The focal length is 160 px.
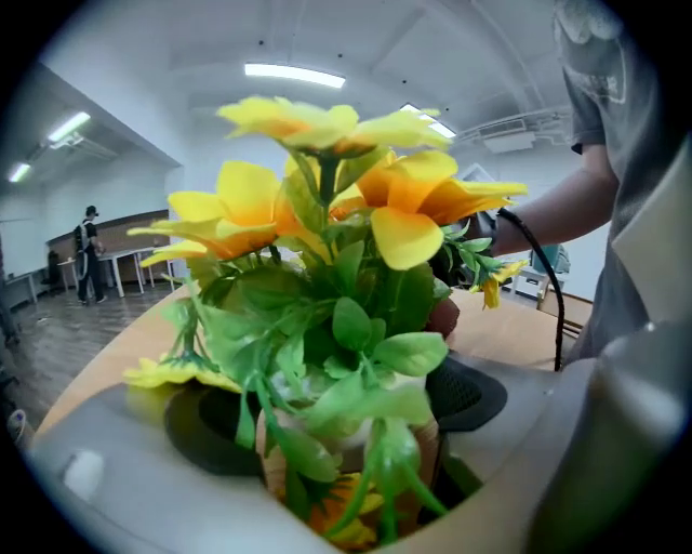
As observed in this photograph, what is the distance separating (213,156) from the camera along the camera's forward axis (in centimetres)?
199.4

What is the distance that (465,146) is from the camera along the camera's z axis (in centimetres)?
278.7

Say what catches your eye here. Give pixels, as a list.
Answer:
- small pale pot [338, 438]
